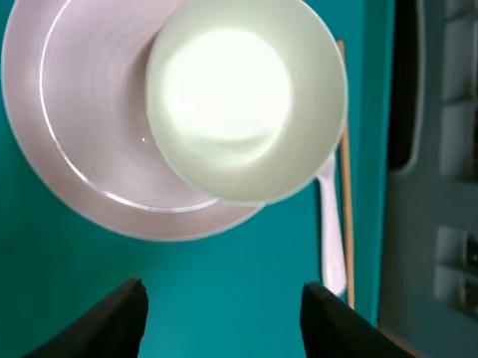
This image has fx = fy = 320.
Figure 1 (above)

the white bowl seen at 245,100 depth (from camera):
0.224 m
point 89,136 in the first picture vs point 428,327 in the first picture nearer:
Point 89,136 in the first picture
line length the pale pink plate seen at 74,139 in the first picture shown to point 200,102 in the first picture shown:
0.081 m
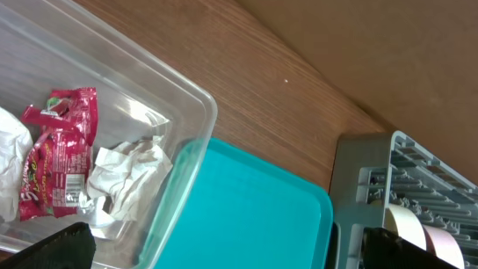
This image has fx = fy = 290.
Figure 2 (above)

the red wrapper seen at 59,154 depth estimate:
0.278 m
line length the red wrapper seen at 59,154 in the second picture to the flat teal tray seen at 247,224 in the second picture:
0.262 m
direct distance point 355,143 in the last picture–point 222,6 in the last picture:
0.330 m
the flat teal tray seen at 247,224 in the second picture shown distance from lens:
0.417 m
